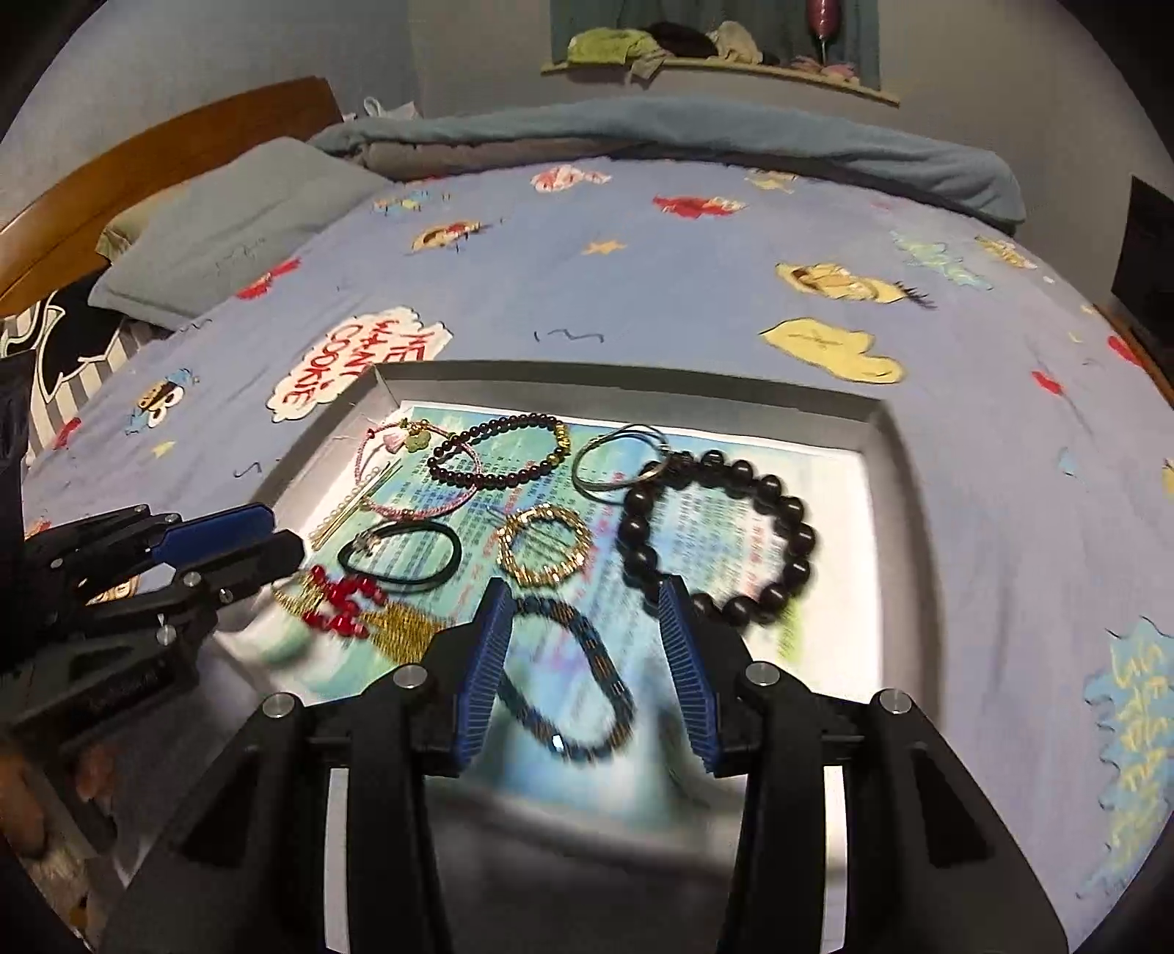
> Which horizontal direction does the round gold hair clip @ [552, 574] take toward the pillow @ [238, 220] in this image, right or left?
left
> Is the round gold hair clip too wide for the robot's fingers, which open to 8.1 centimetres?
no
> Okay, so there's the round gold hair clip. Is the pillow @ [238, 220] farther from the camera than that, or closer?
farther
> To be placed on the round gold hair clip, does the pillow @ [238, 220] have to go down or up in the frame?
down
